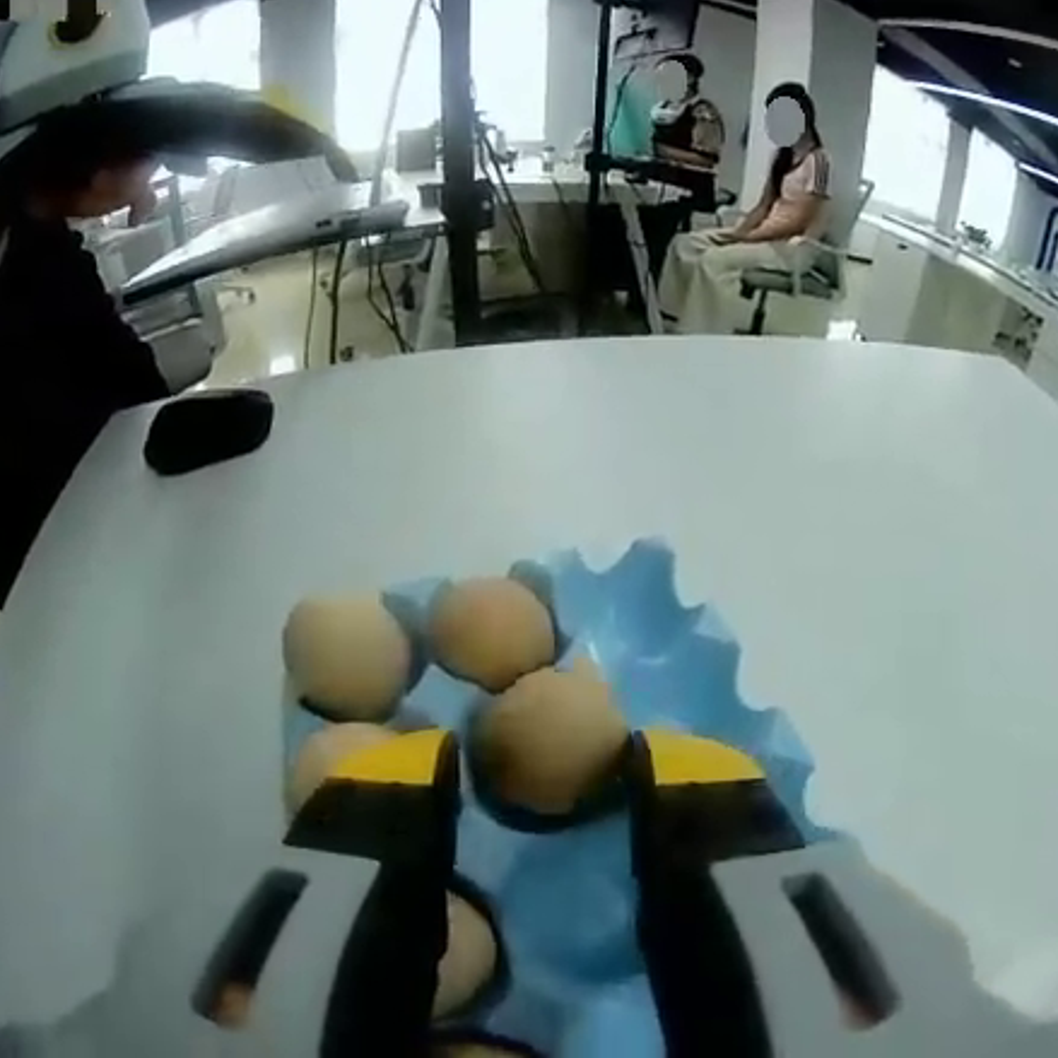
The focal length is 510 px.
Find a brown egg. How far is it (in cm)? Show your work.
Position in the image: (490, 625)
Edge pixels: (430, 635), (555, 635)
Size in pixels = 555 − 430 = 125 px
Real size ≈ 3.8 cm
Distance from the camera = focal length × real size ÷ size in pixels = 510 × 3.8 ÷ 125 = 15.5 cm
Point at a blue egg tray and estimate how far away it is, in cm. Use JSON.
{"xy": [579, 914], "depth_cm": 9.5}
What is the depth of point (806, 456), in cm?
29.5
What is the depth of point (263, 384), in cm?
35.4
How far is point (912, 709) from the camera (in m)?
0.159
